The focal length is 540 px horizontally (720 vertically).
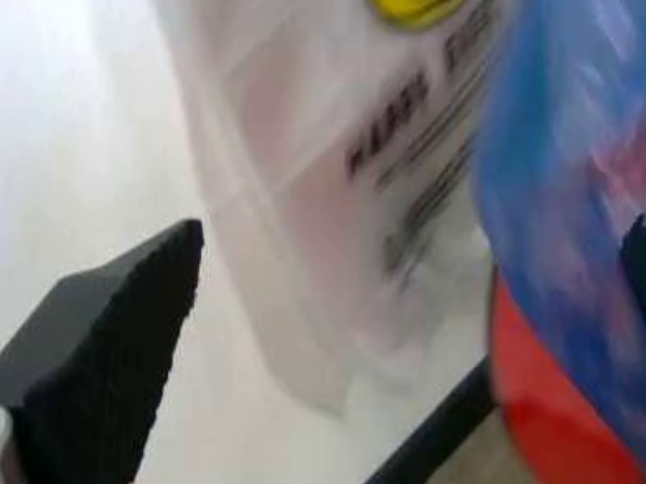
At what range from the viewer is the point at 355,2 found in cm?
31.2

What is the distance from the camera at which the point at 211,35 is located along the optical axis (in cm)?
26.0

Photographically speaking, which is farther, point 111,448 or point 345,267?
point 345,267

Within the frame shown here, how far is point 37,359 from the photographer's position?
3.25 inches

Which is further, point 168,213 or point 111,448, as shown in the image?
point 168,213

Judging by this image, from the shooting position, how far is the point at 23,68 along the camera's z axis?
0.999ft

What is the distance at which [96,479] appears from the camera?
0.088m

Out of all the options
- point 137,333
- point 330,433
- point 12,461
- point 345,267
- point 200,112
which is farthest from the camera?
point 330,433

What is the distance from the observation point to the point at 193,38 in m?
0.253

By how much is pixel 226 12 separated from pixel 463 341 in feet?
1.135

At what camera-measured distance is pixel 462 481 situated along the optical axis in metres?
0.526

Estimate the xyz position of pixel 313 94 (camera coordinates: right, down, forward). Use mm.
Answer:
(-4, -63, 308)

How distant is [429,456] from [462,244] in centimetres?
21.3

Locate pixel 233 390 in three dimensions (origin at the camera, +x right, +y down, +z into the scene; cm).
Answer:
(-6.8, 8.7, 42.4)

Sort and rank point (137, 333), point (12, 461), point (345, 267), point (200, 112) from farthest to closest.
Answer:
point (345, 267)
point (200, 112)
point (137, 333)
point (12, 461)

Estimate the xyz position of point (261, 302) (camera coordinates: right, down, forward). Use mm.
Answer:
(-34, 26, 310)

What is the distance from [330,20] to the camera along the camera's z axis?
307 mm

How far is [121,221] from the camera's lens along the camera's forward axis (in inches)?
13.77

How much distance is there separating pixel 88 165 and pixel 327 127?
14.4cm

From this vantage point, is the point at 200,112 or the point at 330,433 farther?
the point at 330,433

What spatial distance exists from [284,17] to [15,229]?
183 mm

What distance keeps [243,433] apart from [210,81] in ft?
0.814

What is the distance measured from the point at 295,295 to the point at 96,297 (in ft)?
0.747
